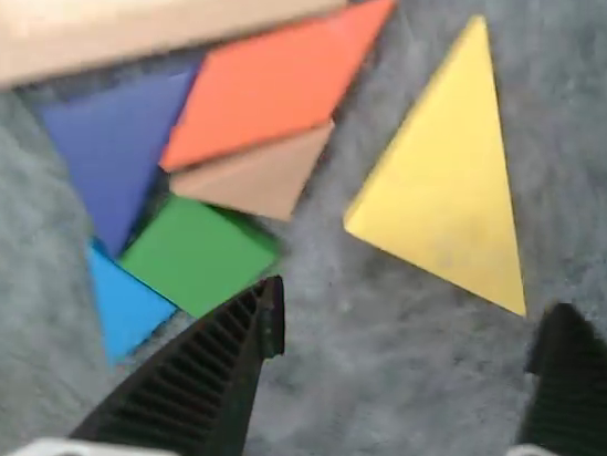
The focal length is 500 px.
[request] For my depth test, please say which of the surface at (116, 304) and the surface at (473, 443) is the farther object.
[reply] the surface at (473, 443)
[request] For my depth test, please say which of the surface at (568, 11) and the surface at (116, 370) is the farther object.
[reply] the surface at (116, 370)
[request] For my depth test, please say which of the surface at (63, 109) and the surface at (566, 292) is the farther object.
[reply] the surface at (566, 292)
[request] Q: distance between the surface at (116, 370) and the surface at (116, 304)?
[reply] 4 cm
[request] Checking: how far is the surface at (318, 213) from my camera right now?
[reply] 16 cm
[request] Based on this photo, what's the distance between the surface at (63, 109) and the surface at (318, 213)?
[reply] 8 cm
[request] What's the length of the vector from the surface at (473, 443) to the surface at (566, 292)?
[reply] 8 cm
